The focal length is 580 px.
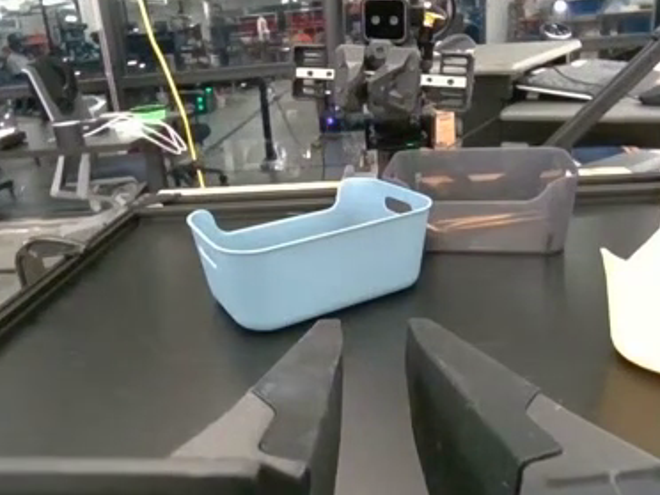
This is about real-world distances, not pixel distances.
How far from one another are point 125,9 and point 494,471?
150.62 inches

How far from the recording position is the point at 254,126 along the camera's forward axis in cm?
357.4

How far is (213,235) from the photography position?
0.552m

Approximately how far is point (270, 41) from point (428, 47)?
310.5 cm

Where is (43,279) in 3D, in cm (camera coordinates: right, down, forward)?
(-29.7, 3.3, 58.6)

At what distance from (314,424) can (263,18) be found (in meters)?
3.680

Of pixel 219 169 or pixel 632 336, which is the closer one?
pixel 632 336

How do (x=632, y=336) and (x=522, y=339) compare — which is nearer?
(x=632, y=336)

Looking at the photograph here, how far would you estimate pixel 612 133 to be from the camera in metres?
0.991

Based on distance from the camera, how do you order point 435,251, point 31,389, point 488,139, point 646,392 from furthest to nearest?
1. point 488,139
2. point 435,251
3. point 31,389
4. point 646,392

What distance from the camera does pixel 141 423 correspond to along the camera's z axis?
1.265 feet

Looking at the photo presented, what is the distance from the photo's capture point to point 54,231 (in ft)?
11.318

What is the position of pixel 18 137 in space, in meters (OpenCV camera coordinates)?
(-1.166, -0.412, 2.105)

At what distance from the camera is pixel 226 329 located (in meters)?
0.499

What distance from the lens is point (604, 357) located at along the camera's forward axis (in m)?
0.420

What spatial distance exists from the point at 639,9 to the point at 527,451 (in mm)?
3801

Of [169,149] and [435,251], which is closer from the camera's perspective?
[435,251]

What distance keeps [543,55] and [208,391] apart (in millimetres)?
1055

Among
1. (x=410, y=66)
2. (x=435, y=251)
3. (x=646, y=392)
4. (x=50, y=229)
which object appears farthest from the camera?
(x=50, y=229)

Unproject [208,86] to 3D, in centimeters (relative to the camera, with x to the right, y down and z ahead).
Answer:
(-74.9, -99.2, 349.5)

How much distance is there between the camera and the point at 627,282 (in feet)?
1.255

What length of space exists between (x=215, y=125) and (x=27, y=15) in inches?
51.76

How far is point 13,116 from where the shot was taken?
11.588ft
